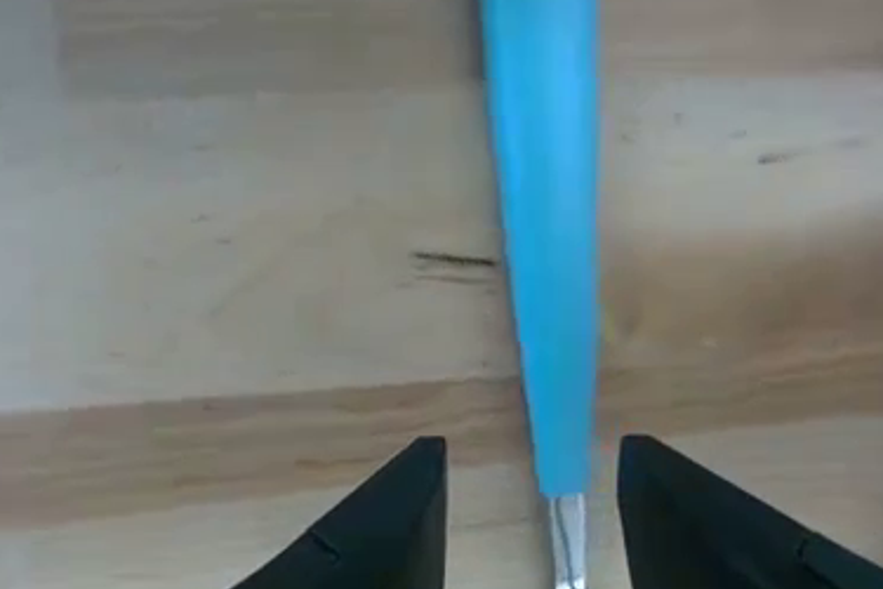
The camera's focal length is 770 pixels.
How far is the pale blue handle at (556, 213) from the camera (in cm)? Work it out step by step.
Real size: about 1.3 cm
Endpoints: (502, 213), (594, 213)
Size in the image = 594 - 502 = 92 px
Depth = focal length * real size / size in the image = 770 * 1.3 / 92 = 10.9 cm
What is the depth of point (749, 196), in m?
0.117
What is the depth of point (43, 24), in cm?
10.3
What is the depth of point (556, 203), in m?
0.109
